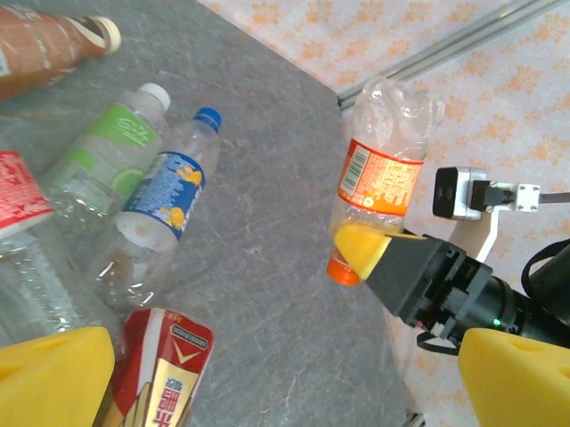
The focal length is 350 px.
**Question:** Along the camera's axes (x right, y down, z forward), how many inches is the blue label from the gripper's fingertips in x, in y, and in z? Make each value positive if it lies on that axis's positive side of the fingertips.
**Answer:** (-4.0, -2.0, 8.3)

